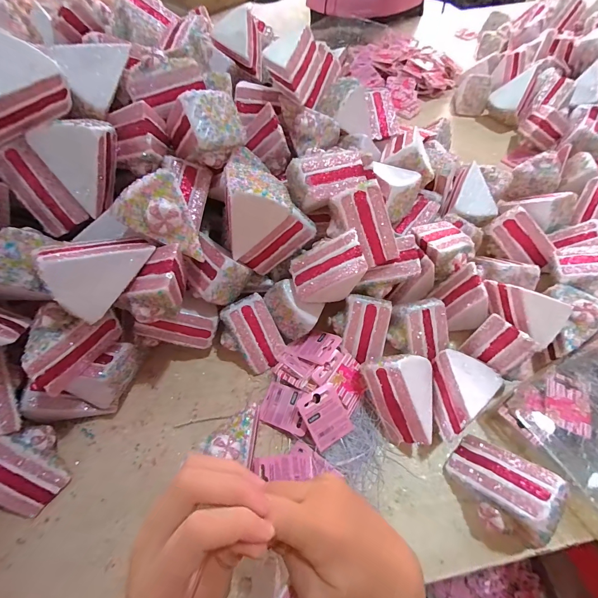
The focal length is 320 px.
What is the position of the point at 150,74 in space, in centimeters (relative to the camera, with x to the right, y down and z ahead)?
(-16.4, -24.8, 34.8)

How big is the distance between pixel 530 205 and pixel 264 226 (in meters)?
0.383

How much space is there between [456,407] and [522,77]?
641mm

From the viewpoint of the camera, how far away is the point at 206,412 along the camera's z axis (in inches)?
14.36

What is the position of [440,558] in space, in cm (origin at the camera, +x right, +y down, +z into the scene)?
(12.9, 23.7, 28.8)

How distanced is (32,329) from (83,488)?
177mm

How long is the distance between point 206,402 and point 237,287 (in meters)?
0.141

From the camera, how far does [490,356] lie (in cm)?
33.4

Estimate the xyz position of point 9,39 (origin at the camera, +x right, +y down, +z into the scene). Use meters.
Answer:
(-0.236, -0.211, 0.257)

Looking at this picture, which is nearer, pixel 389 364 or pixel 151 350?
pixel 389 364

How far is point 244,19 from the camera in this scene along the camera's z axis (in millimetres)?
432

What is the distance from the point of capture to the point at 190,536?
6.38 inches

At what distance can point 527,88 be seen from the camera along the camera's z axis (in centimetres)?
57.5

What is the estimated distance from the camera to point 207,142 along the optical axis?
1.003 feet

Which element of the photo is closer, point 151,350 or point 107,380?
point 107,380

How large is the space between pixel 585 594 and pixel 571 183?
927 millimetres

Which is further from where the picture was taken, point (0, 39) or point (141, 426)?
point (141, 426)

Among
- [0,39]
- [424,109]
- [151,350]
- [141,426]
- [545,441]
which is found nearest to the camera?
[0,39]

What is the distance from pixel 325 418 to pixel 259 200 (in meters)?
0.231

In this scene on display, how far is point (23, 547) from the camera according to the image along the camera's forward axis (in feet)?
1.016

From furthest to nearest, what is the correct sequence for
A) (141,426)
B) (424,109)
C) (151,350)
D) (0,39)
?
(424,109) > (151,350) > (141,426) > (0,39)

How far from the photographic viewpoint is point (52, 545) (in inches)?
12.12

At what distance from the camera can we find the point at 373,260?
34.8 cm
